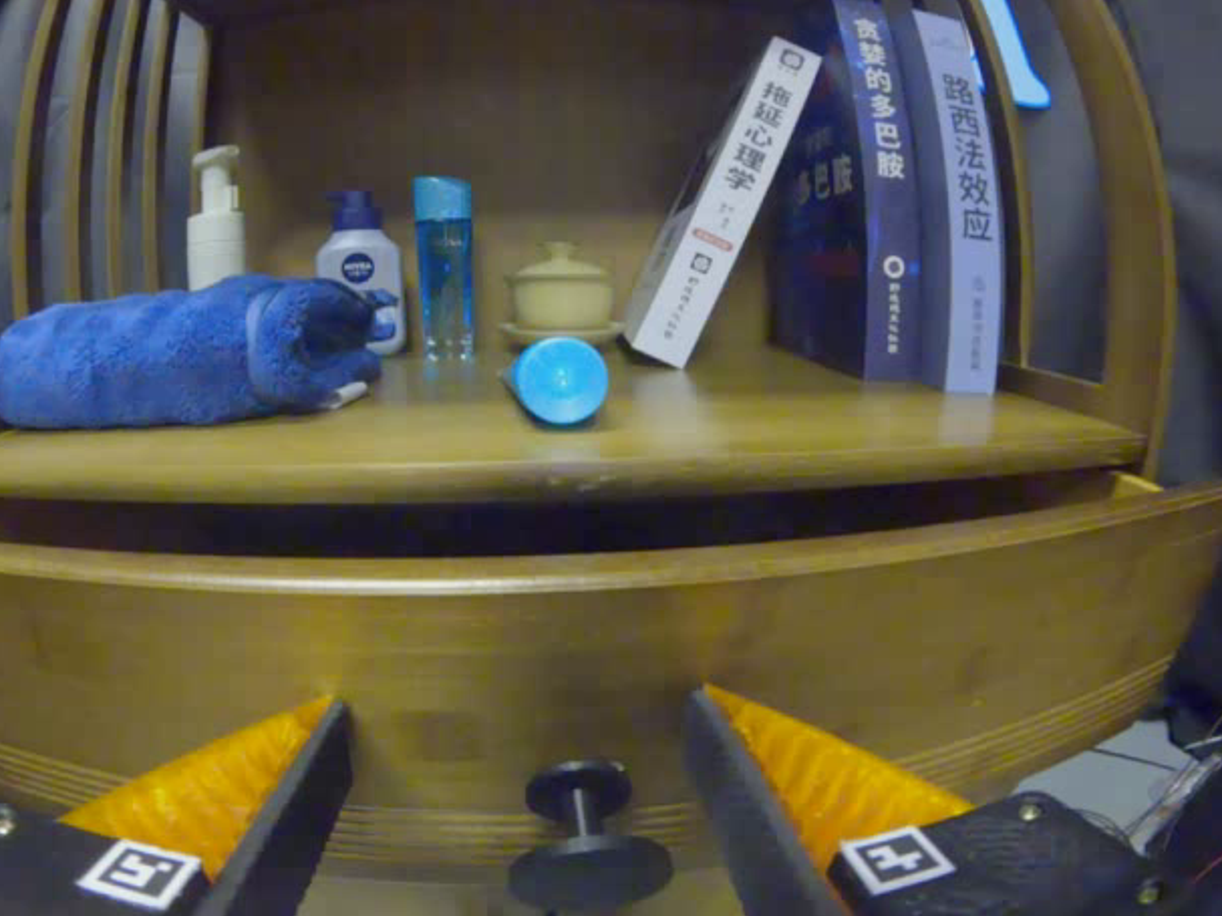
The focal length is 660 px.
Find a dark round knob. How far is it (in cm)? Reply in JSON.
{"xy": [588, 872], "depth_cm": 11.4}
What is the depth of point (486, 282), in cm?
51.4
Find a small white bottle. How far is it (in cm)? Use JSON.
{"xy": [355, 258], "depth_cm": 43.4}
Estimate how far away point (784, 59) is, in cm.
30.4
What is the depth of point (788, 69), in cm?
30.5
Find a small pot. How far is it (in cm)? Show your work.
Pixel: (560, 288)
Edges: (510, 286), (611, 286)
Apparent size = 611 - 510 = 101 px
Actual size ≈ 6.6 cm
Depth = focal length * actual size / apparent size = 660 * 6.6 / 101 = 43.1 cm
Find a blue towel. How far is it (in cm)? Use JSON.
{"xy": [238, 349], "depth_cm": 23.4}
